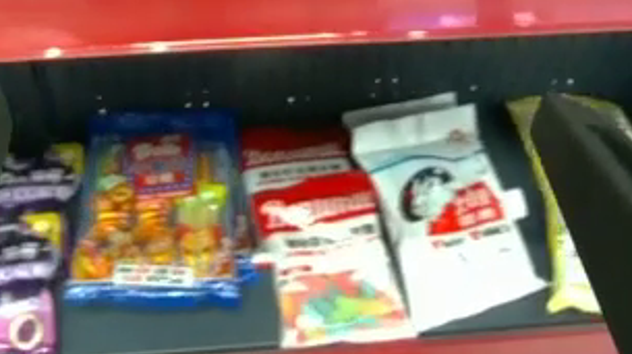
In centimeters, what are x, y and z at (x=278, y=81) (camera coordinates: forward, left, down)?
(76.4, 4.3, -10.7)

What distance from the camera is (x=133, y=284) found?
24.03 inches

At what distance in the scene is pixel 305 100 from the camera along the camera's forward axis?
2.588 ft

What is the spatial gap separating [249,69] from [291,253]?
0.724ft

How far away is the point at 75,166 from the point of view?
701mm

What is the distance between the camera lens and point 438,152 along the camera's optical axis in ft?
2.378

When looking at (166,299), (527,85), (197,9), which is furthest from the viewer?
(527,85)

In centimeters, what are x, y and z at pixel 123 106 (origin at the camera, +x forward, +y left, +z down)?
(74.3, 21.8, -7.9)

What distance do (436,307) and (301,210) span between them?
0.153 metres

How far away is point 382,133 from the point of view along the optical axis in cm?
71.8

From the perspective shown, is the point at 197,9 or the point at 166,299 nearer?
the point at 197,9

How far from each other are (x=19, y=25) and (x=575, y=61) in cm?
68.3

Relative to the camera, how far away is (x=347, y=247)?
65.3 centimetres

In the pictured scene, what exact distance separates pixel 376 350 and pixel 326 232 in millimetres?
115

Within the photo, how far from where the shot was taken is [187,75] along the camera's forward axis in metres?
0.733

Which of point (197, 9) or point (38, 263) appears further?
point (38, 263)

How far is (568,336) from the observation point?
0.672 meters

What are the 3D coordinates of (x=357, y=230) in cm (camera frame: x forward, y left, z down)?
(65.7, -3.7, 5.1)

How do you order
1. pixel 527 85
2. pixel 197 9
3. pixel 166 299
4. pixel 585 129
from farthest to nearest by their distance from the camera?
pixel 527 85
pixel 166 299
pixel 197 9
pixel 585 129

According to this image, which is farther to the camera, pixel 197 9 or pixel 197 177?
pixel 197 177

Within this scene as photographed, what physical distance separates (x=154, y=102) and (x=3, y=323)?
0.288 meters

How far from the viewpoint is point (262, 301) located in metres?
0.642

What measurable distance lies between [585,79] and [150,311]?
573 mm
